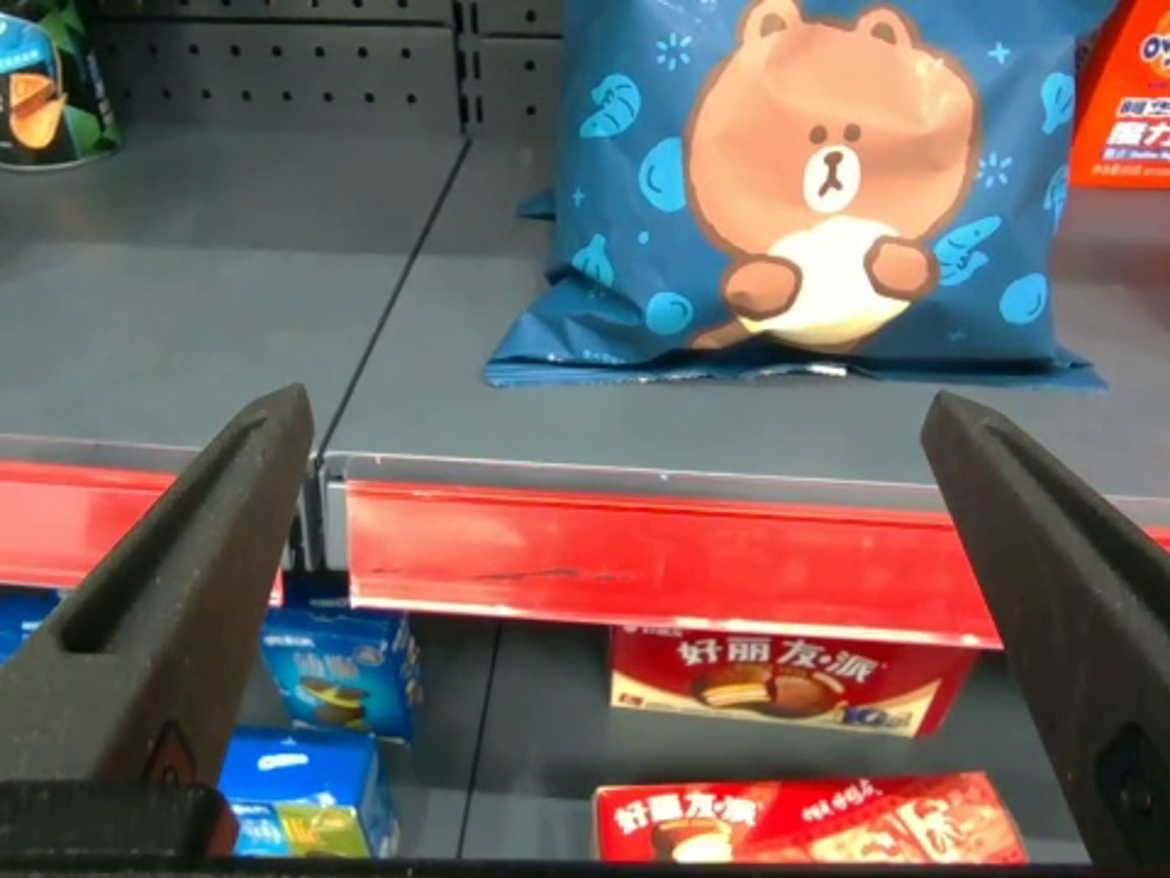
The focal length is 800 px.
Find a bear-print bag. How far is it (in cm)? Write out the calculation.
Location: (810, 184)
Edge pixels: (554, 192), (1066, 192)
Size in pixels = 1066 - 554 = 512 px
Real size ≈ 16.6 cm
Distance from the camera = focal length · real size / size in pixels = 800 · 16.6 / 512 = 25.9 cm
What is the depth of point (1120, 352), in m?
0.300
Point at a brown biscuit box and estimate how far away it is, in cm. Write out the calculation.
Location: (810, 681)
Edge pixels: (613, 671), (956, 692)
Size in pixels = √((956 - 613)² + (692 - 671)²) = 344 px
Real size ≈ 26.6 cm
Distance from the camera = focal length · real size / size in pixels = 800 · 26.6 / 344 = 61.9 cm
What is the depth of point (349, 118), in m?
0.476
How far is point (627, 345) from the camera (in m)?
0.276
